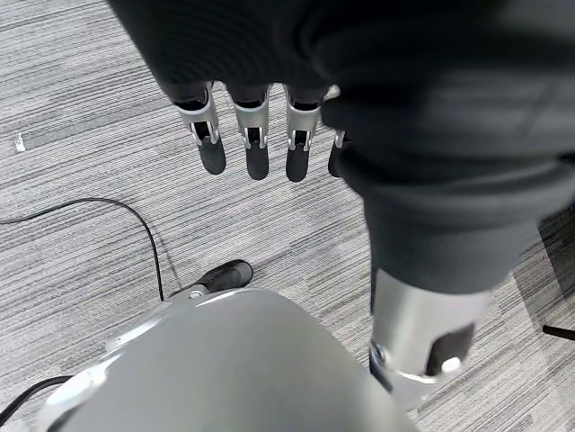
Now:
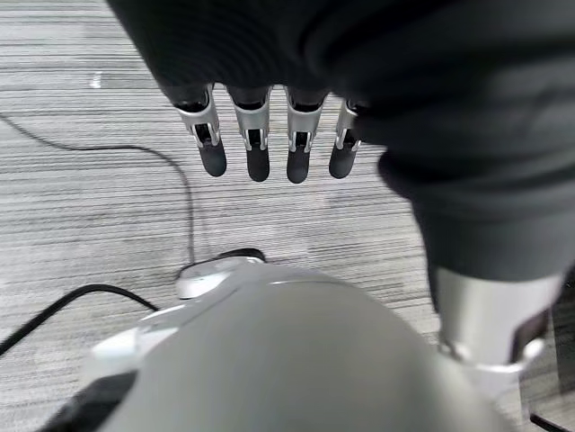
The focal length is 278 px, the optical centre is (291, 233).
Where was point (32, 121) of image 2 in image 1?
out of view
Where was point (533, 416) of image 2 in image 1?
[545, 327]
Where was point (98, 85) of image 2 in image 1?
[23, 147]
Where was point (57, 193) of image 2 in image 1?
[19, 271]
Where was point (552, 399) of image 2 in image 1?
[558, 306]
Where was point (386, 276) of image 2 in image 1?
hidden
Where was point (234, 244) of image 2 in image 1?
[217, 262]
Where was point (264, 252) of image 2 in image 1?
[249, 260]
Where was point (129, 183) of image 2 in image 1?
[90, 236]
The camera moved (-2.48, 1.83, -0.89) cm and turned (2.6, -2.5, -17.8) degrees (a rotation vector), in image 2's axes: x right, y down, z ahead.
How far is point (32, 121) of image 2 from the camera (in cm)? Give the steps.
Same point in image 1: out of view, so can't triangulate
Estimated depth ≈ 55.7 cm
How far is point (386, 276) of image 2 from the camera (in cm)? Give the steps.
Same point in image 1: hidden, so can't triangulate
Estimated depth ≈ 66.7 cm
